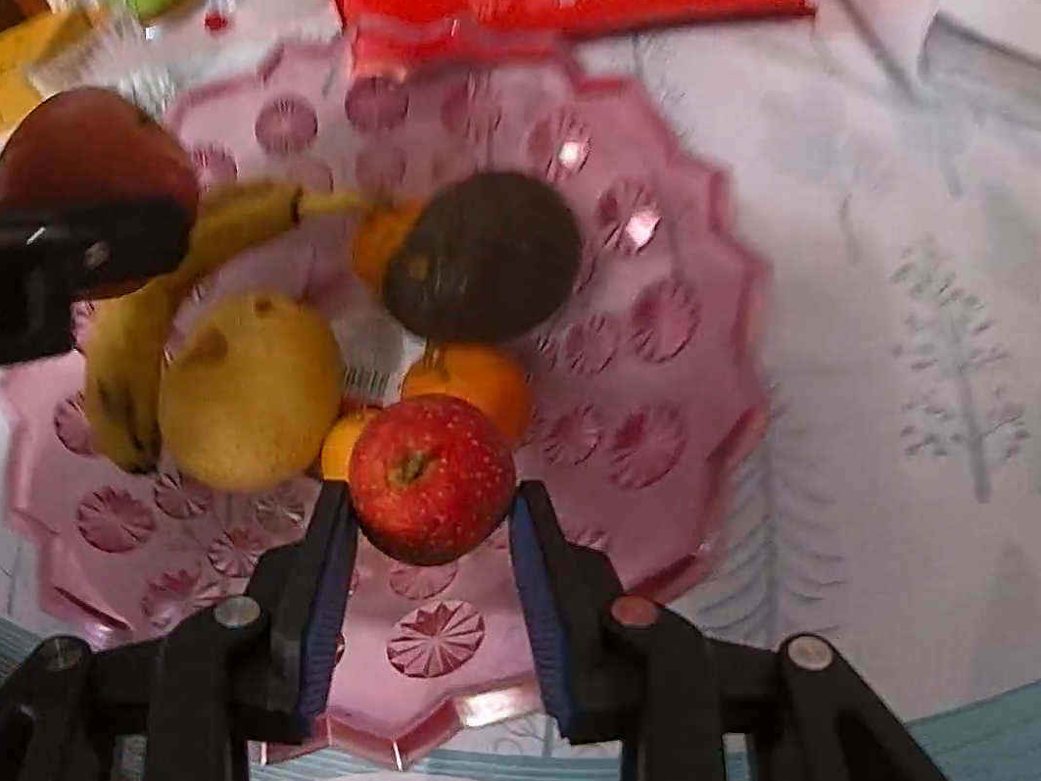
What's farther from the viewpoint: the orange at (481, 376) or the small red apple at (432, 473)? the orange
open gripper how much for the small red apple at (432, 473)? 3.1 centimetres
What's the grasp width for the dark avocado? 5.3 centimetres
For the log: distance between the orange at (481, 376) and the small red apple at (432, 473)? 8.9 centimetres
